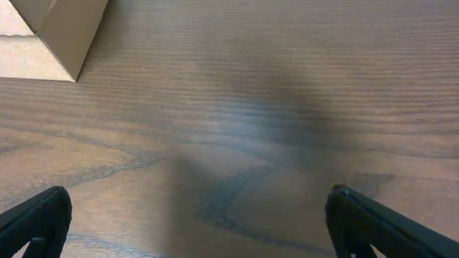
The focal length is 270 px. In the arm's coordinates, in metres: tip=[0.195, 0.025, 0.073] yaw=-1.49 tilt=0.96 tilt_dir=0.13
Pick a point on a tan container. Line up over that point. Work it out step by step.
Tan container: at (19, 10)
Where the gripper would land: (204, 233)
Gap right in the image ≈ -0.110 m
Gap up in the image ≈ 0.117 m
Image right, in the arm's axes = (cos(yaw), sin(yaw)) = (cos(-1.49), sin(-1.49)) = (0.081, -0.997)
Image up, in the arm's axes = (-sin(yaw), cos(yaw)) = (0.997, 0.081)
Move = gap right × image right + gap up × image up = -0.110 × (0.081, -0.997) + 0.117 × (0.997, 0.081) = (0.108, 0.119) m
Target = tip + move = (0.195, 0.025) + (0.108, 0.119) = (0.303, 0.144) m
Distance to move = √(0.108² + 0.119²) = 0.161 m
Lined up to begin with (within 0.02 m)? 0.161 ≥ 0.02, so no
